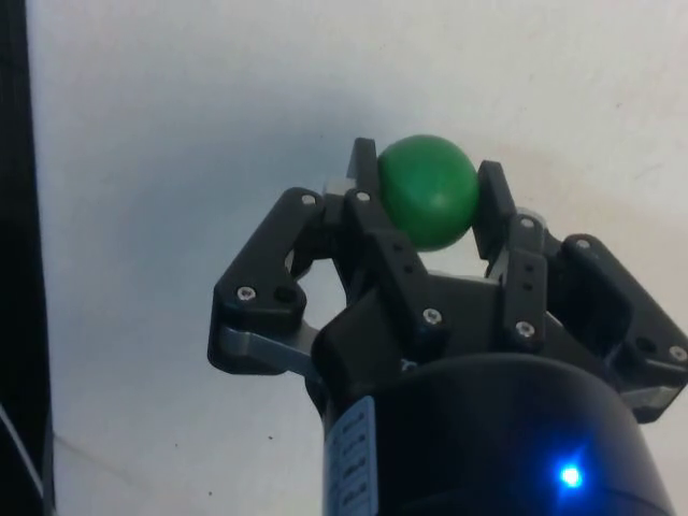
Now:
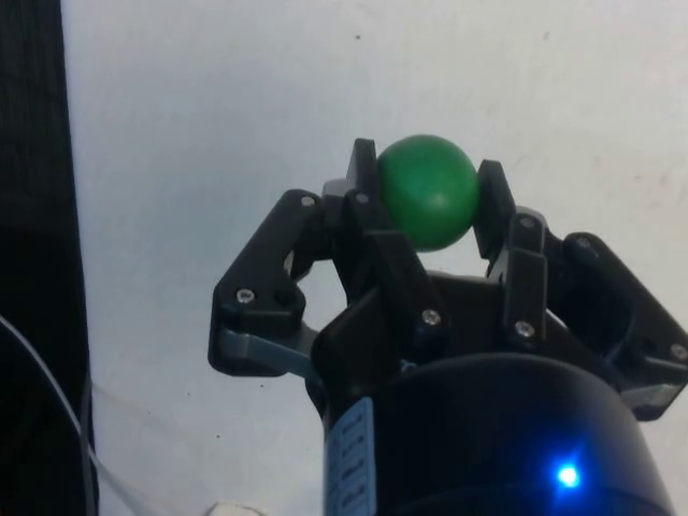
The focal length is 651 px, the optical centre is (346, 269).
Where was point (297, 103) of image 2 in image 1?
[352, 83]
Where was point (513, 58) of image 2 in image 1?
[662, 31]
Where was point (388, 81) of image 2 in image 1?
[484, 56]
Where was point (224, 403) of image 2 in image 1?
[221, 458]
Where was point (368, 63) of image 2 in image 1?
[458, 30]
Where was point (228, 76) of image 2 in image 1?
[258, 41]
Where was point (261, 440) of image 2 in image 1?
[265, 499]
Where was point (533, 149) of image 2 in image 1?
[667, 157]
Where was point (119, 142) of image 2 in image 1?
[100, 128]
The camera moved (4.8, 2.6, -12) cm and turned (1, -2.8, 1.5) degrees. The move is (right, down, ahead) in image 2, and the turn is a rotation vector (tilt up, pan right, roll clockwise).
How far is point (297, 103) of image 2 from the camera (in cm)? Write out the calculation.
Match in image 1: (352, 83)
Lens distortion: small
Corrected for the turn = (352, 83) rotated by (-1, 2.8, -1.5) degrees = (379, 94)
Shift in x = 379 - 297 = 82 px
Pixels from centre = 379 - 346 = 33 px
Depth = (focal length * move right - pixels from centre * move ahead) / shift = (651 * 4.8 - 33 * (-12)) / 82 = (3124.8 - (-396)) / 82 = 3520.8 / 82 = 42.9 cm
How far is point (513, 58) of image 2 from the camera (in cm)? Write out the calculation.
Match in image 1: (662, 31)
Lens distortion: small
Corrected for the turn = (662, 31) rotated by (-1, 2.8, -1.5) degrees = (694, 29)
Shift in x = 694 - 513 = 181 px
Pixels from centre = 694 - 346 = 348 px
Depth = (focal length * move right - pixels from centre * move ahead) / shift = (651 * 4.8 - 348 * (-12)) / 181 = (3124.8 - (-4176)) / 181 = 7300.8 / 181 = 40.3 cm
